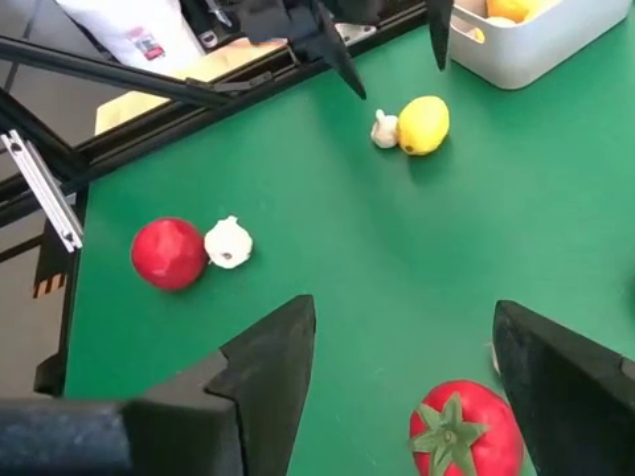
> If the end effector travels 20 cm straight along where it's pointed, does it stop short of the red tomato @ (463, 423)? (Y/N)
N
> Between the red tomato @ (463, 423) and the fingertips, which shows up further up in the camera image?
The fingertips
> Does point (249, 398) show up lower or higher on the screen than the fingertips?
Lower
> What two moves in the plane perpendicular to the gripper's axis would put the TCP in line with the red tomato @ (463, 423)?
Right by 4.3 cm / down by 12.4 cm
